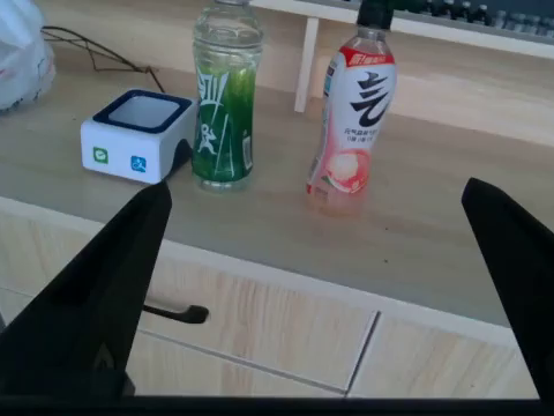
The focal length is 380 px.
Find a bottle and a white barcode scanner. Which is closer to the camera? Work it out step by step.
Bottle: at (227, 32), depth: about 33.7 cm
White barcode scanner: at (135, 133), depth: about 39.8 cm
Depths: 33.7 < 39.8
Closer: bottle
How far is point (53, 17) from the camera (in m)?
0.806
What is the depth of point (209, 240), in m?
0.370
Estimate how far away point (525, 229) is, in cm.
9.7
